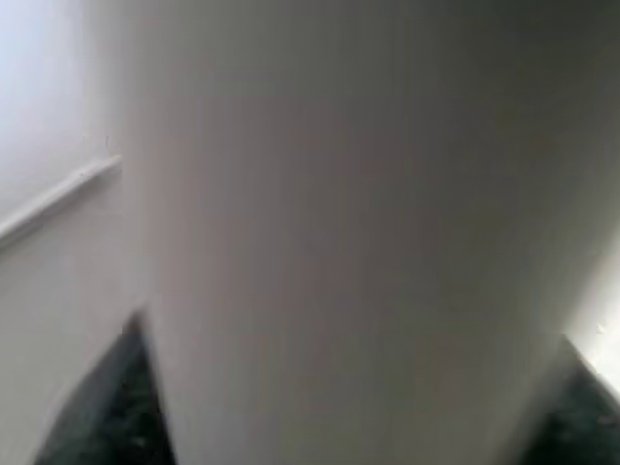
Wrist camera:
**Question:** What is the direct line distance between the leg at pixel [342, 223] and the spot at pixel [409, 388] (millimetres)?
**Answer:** Approximately 25 millimetres.

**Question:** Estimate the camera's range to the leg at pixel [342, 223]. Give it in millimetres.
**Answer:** 70 millimetres or so.

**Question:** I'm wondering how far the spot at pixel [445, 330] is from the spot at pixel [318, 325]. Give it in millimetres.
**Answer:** Roughly 19 millimetres.

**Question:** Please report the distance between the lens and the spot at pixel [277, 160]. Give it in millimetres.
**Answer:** Its depth is about 74 millimetres.

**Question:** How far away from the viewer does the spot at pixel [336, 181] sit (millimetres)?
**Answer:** About 71 millimetres.

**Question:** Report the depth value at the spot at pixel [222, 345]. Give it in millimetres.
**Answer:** 72 millimetres, roughly.

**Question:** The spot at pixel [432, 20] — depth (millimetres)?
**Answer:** About 72 millimetres from the camera.

